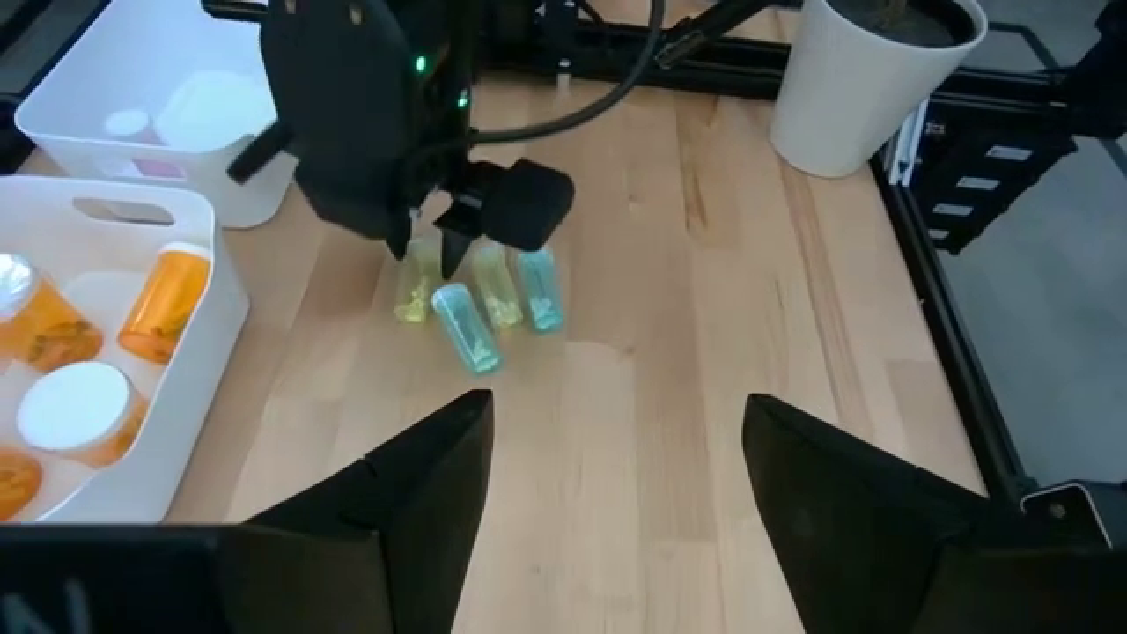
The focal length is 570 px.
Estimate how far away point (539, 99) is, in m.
0.543
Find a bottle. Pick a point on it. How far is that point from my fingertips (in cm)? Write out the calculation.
Where the fingertips would meet: at (621, 423), depth ≈ 11.0 cm
Bottle: at (467, 331), depth ≈ 38.4 cm
Ahead = object depth - fingertip depth = 38.4 - 11.0 = 27.4 cm
Right of the fingertips ≈ -7.8 cm
Down from the fingertips ≈ -1.3 cm
Total distance = sqrt(ahead^2 + right^2 + down^2) = sqrt(27.4^2 + (-7.8)^2 + (-1.3)^2) = 28.5 cm
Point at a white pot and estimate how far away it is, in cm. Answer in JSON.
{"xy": [858, 80], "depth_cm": 43.9}
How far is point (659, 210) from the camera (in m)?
0.481
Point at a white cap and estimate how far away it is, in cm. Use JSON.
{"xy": [76, 404], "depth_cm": 27.5}
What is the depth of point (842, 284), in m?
0.459
